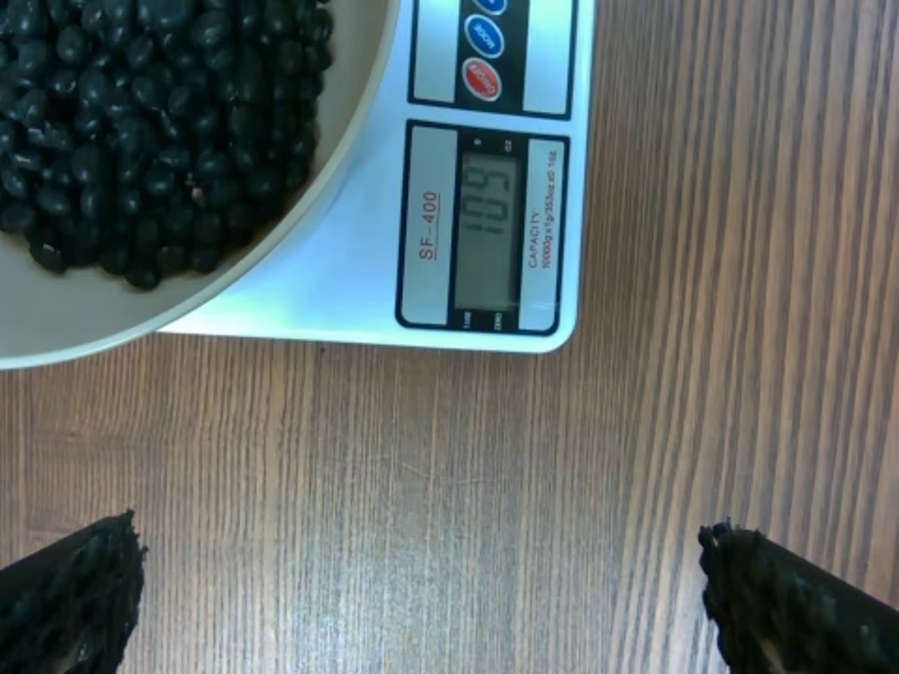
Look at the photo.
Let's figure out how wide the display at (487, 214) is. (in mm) Approximately 20 mm.
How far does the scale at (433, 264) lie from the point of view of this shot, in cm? Roughly 20.0 cm.
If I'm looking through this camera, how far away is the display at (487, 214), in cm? The camera is 20.2 cm from the display at (487, 214).
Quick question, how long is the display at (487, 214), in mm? About 51 mm, I think.
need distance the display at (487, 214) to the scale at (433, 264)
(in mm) Around 25 mm.
